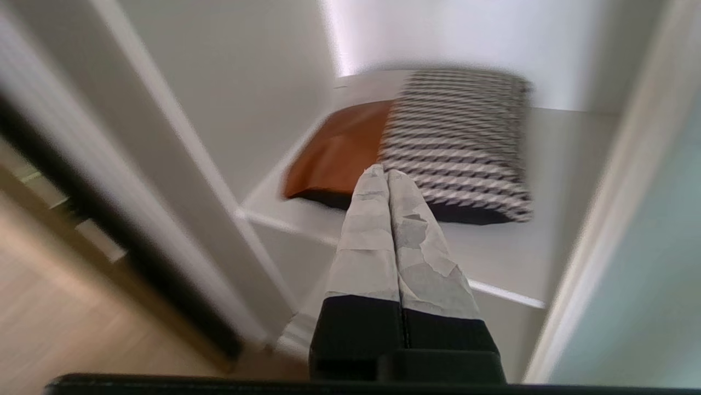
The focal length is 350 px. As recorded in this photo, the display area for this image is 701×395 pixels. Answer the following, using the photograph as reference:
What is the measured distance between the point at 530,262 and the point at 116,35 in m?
0.68

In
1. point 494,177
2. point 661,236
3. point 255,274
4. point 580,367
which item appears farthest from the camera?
point 255,274

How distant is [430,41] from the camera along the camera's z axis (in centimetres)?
74.8

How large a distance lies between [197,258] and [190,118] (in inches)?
10.75

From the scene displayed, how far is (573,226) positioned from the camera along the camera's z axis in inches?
22.22

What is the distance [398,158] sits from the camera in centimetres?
58.2

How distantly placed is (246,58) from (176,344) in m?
0.74

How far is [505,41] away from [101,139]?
716 millimetres

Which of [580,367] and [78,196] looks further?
[78,196]

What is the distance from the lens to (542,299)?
0.49m

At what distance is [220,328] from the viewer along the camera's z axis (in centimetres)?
102.5

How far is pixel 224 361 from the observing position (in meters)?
1.05

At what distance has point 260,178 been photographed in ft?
2.51

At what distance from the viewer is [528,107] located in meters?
0.74

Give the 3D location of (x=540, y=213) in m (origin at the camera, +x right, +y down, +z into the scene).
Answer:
(0.317, 0.024, 0.594)

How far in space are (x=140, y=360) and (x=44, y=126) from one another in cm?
89.7

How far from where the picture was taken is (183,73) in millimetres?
563

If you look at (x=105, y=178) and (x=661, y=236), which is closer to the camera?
(x=661, y=236)

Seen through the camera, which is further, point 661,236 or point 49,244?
point 49,244

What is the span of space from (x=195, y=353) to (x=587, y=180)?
101.9 cm

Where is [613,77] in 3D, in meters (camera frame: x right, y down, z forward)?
(0.474, -0.221, 0.633)

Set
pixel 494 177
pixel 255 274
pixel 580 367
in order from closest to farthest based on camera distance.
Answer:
pixel 580 367 < pixel 494 177 < pixel 255 274

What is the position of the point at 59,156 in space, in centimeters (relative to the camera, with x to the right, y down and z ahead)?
(-49.5, -7.1, 58.6)
